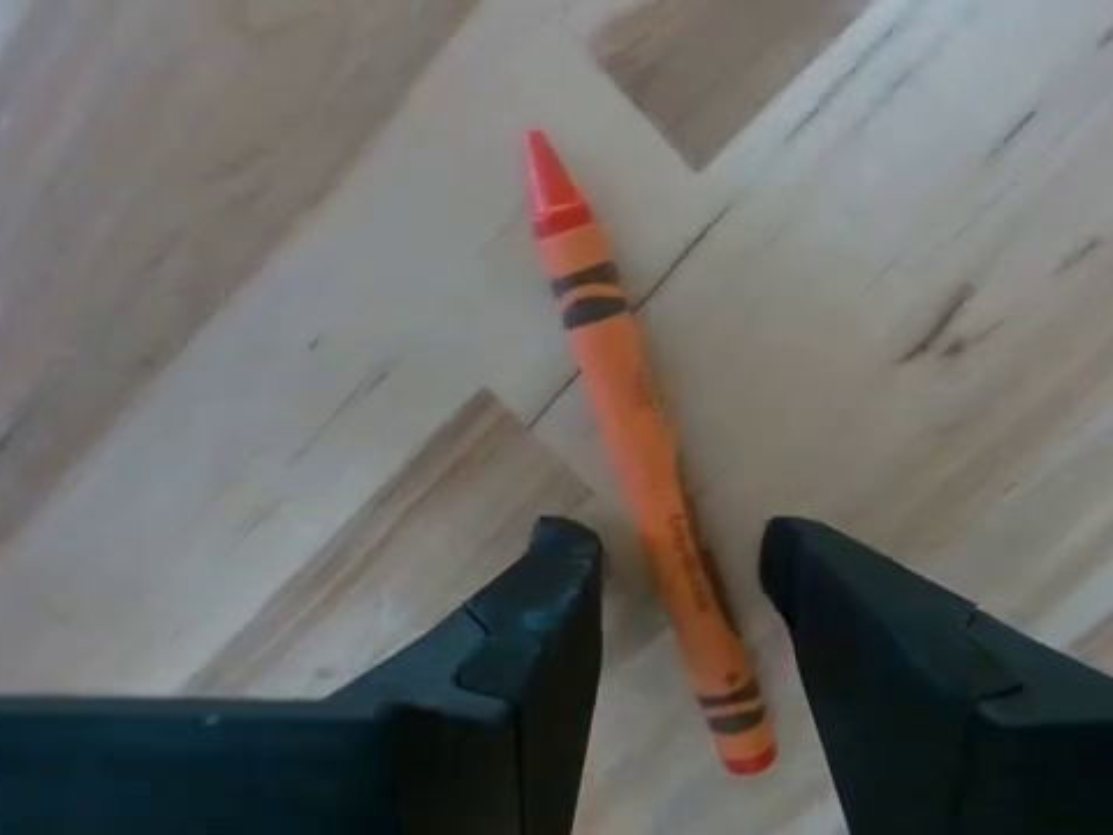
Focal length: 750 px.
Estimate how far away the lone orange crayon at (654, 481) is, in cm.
10.3
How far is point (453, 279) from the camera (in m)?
0.097
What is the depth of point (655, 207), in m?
0.094
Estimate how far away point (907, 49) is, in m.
0.089
